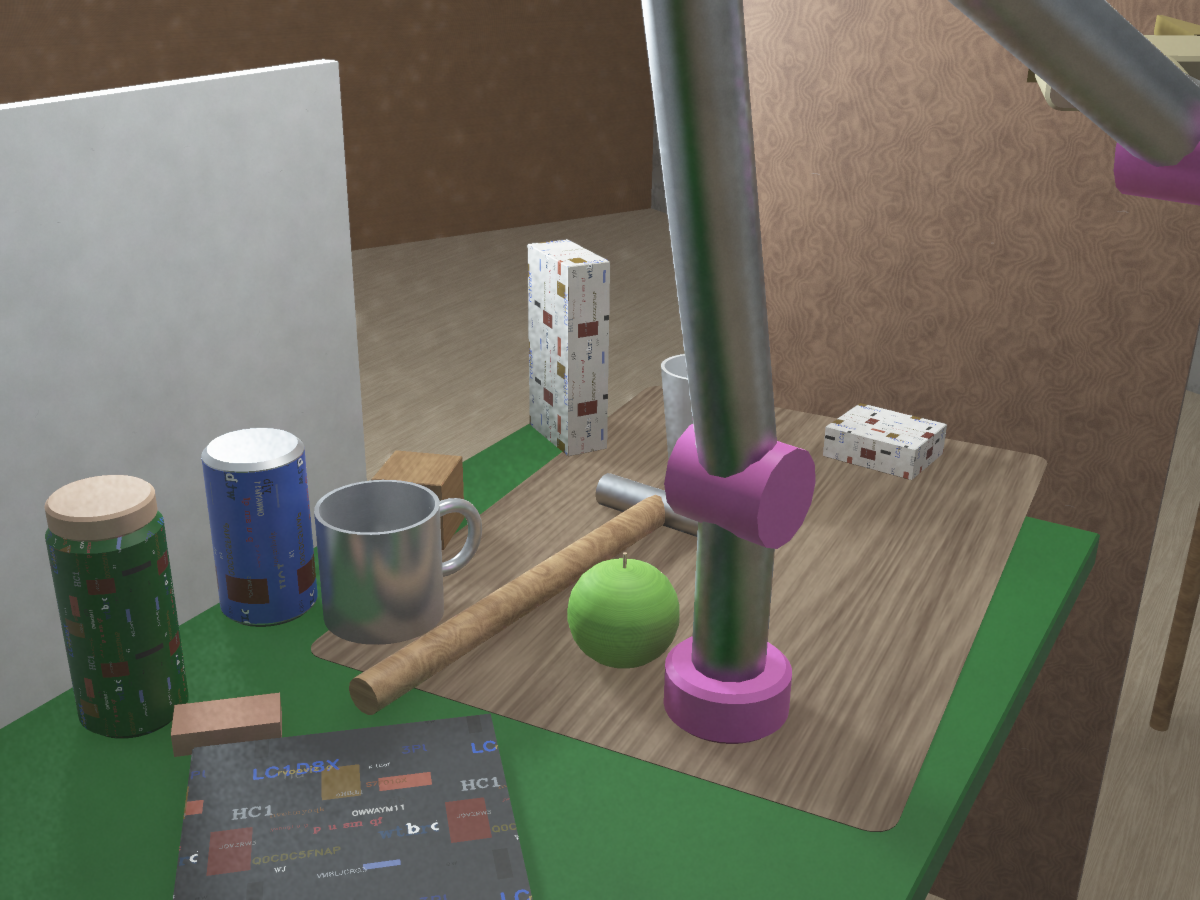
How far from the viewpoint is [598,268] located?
106.3 cm

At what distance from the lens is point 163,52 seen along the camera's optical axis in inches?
156.74

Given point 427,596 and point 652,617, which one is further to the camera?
point 427,596

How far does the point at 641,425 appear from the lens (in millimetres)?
1188

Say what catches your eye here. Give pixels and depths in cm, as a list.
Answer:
- can (260, 526): 82.2 cm
- box (884, 441): 108.6 cm

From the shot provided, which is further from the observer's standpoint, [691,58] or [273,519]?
[273,519]

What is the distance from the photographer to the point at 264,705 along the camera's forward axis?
0.75 meters

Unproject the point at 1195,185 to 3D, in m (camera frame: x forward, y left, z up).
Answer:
(0.654, -0.308, 0.137)

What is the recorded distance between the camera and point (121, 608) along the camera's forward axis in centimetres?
70.3

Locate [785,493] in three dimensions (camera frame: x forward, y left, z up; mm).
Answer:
(691, -102, -24)

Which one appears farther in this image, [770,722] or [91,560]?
[770,722]

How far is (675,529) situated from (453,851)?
1.306 ft

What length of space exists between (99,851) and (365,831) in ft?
0.46

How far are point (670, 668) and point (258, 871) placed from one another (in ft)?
0.85

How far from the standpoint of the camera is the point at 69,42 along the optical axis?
3.82 metres

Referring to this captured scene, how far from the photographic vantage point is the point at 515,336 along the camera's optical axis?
12.163ft

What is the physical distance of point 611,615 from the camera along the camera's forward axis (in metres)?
0.78

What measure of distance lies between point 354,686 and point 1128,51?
54.6cm
